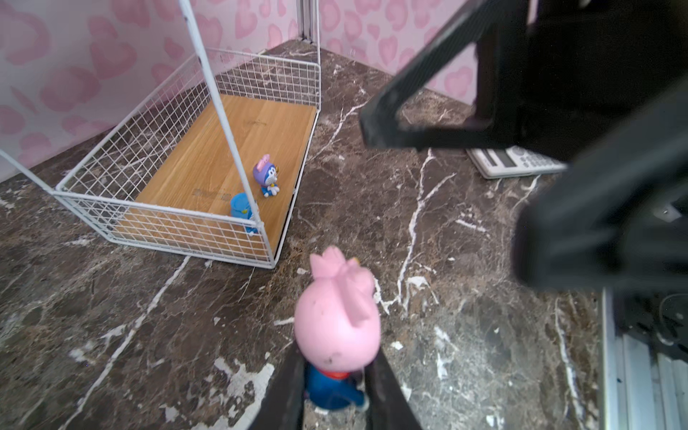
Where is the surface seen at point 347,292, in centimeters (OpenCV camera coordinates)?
(0.3, 2.2, 7.1)

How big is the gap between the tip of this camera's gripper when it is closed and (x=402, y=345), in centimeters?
17.3

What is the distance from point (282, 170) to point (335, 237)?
123 mm

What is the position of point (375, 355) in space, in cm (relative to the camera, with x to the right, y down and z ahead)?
(1.2, 4.2, 7.5)

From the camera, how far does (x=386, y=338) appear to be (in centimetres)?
24.2

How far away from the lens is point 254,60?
558 millimetres

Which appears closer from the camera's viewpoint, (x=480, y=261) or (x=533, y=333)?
(x=533, y=333)

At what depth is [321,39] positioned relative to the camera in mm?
702

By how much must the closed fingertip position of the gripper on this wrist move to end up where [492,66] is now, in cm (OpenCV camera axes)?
(6.4, -10.7, 0.4)

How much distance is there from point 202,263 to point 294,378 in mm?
246

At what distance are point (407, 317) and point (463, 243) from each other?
0.405 feet

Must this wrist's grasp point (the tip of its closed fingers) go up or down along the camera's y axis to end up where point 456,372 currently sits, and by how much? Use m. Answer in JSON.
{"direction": "down", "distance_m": 0.091}

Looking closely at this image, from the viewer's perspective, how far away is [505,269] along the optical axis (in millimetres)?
292

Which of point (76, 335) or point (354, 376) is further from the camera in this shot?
point (76, 335)

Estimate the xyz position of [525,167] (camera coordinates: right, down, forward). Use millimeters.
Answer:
(298, -69, 379)

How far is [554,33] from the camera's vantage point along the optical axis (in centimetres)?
9.4

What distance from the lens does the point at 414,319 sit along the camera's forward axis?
0.254m

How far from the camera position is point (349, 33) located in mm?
645

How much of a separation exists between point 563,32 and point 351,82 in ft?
1.575

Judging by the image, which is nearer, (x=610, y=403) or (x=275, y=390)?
(x=275, y=390)

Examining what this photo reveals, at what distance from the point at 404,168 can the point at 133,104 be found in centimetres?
49.8

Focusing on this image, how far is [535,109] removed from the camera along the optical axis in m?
0.105

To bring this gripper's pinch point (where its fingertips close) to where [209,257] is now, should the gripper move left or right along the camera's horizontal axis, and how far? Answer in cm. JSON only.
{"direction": "left", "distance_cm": 14.4}

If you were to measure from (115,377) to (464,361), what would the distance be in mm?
319

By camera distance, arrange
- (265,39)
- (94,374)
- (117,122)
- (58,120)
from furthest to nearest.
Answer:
1. (265,39)
2. (117,122)
3. (58,120)
4. (94,374)

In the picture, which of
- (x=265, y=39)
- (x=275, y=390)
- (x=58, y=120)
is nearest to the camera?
(x=275, y=390)

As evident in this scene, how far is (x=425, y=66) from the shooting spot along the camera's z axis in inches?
3.56
